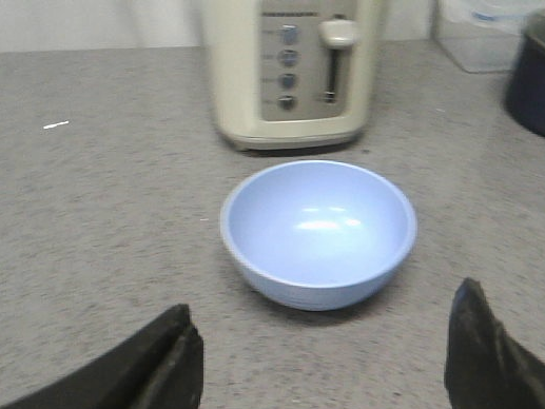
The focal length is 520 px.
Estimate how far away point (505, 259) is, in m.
0.418
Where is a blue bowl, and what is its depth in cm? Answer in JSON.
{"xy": [317, 232], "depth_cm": 41.1}
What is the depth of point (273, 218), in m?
0.404
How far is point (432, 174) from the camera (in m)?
0.501
